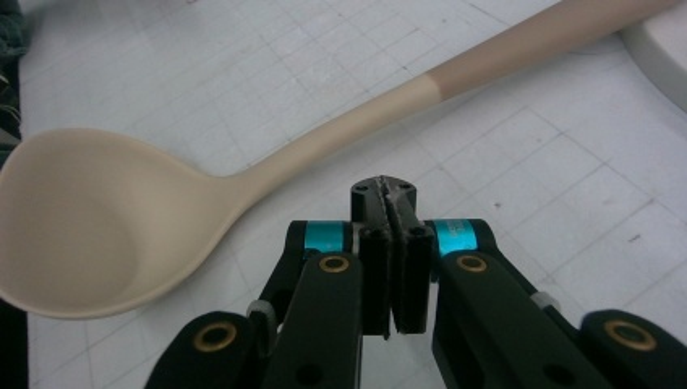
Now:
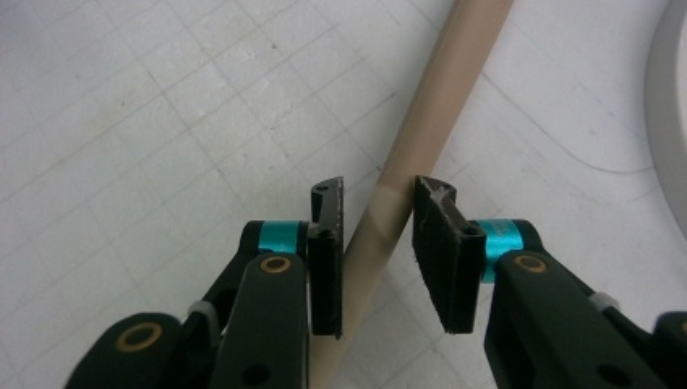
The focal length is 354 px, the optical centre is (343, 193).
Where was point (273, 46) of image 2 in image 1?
[339, 14]
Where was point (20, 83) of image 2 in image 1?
[187, 49]
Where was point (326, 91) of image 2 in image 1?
[371, 32]
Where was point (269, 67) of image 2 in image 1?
[335, 24]
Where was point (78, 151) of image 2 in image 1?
[212, 77]
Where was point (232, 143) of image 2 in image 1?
[307, 63]
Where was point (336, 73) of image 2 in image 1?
[378, 22]
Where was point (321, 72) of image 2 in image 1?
[369, 23]
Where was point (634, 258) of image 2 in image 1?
[608, 103]
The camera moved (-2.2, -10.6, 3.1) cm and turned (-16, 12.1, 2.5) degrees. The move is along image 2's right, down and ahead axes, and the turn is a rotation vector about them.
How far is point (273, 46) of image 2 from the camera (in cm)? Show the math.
In image 1: (339, 14)
Lens distortion: small
Without the rotation = (339, 14) rotated by (16, -12.1, -2.5) degrees = (240, -142)
Shift in y = -142 - 46 = -188 px
Pixels from centre = -142 - 193 = -335 px
Depth = (focal length * move down - pixels from centre * move ahead) / shift = (354 * (-10.6) - (-335) * 3.1) / (-188) = (-3752.4 - (-1038.5)) / (-188) = -2713.9 / (-188) = 14.4 cm
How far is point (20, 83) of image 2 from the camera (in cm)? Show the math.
In image 1: (187, 49)
Lens distortion: small
Without the rotation = (187, 49) rotated by (16, -12.1, -2.5) degrees = (32, -108)
Shift in y = -108 - 83 = -191 px
Pixels from centre = -108 - 193 = -301 px
Depth = (focal length * move down - pixels from centre * move ahead) / shift = (354 * (-10.6) - (-301) * 3.1) / (-191) = (-3752.4 - (-933.1)) / (-191) = -2819.3 / (-191) = 14.8 cm
